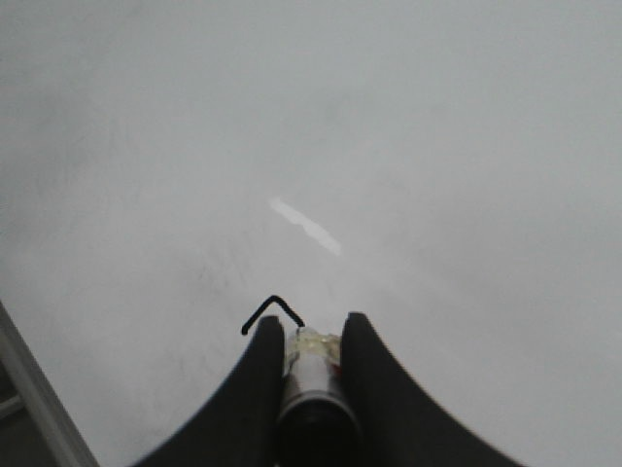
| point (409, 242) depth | 0.20 m |
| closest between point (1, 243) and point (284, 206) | point (284, 206) |
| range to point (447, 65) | 0.21 m |
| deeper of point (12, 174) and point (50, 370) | point (12, 174) |
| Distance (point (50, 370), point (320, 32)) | 0.24 m |
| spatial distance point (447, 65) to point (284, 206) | 0.10 m |
